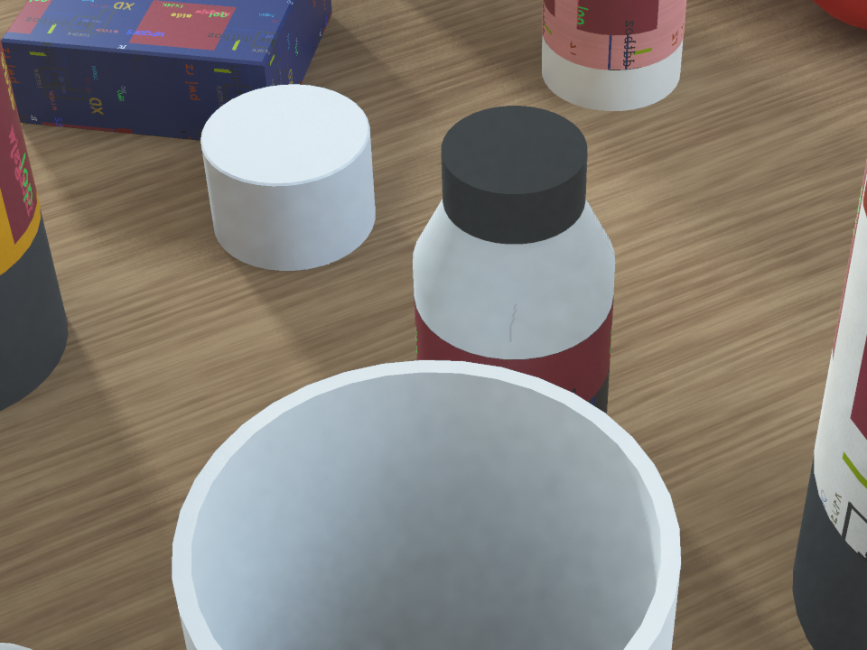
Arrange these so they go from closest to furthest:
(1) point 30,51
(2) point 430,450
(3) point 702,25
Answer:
(2) point 430,450 < (1) point 30,51 < (3) point 702,25

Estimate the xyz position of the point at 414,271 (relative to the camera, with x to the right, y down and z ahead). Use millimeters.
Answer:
(-4, -12, 367)

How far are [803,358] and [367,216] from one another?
0.125 meters

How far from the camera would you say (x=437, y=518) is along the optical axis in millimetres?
320

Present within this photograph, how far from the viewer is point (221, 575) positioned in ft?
0.949

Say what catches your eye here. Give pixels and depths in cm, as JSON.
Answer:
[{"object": "cylinder", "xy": [289, 176], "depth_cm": 45.0}]

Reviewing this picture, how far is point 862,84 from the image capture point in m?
0.526

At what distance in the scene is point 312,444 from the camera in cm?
29.7

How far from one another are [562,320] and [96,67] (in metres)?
0.208

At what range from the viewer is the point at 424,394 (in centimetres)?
29.8

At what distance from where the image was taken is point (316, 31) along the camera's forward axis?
545 millimetres

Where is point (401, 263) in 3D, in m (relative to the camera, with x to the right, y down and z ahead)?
(-0.009, -0.017, 0.470)

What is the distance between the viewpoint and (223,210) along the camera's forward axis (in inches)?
18.27

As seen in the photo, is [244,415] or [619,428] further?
[244,415]

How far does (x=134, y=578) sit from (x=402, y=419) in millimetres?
118

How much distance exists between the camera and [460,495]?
315 mm

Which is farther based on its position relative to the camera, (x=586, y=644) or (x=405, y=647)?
(x=405, y=647)

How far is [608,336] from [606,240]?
0.073ft
